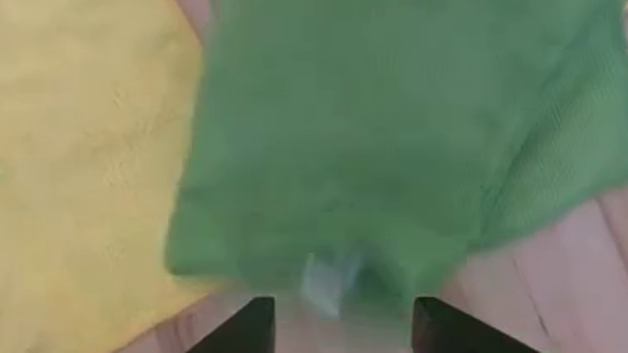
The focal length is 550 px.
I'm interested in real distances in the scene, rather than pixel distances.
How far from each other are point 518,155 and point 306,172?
10.5 centimetres

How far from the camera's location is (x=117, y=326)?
1.004 ft

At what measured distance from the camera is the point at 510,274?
0.27 m

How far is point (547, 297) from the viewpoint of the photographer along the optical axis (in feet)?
0.88

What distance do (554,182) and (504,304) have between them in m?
0.07

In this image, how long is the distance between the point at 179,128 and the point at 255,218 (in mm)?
77

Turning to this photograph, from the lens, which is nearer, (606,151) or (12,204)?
(606,151)

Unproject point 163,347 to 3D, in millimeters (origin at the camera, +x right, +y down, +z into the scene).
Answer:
(-85, 96, 300)

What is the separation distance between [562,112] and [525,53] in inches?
1.34

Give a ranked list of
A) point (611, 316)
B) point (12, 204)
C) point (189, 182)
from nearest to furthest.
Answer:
point (611, 316) → point (189, 182) → point (12, 204)

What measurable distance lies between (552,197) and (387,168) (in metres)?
0.08

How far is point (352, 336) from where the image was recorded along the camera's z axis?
0.924ft

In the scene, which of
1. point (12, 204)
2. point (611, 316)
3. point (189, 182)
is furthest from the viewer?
point (12, 204)

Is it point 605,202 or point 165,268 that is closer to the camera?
point 605,202

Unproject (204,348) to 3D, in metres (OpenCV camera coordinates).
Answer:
(-0.016, 0.025, 0.078)

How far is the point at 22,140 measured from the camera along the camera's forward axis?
1.131 ft

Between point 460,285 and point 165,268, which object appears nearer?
point 460,285

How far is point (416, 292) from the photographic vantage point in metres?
0.28

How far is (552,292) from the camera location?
10.55 inches

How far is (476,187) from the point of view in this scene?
10.73 inches

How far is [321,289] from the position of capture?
28.4 centimetres

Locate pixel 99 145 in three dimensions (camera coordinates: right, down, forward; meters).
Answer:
(-0.131, -0.019, 0.333)

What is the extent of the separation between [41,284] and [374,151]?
213 mm
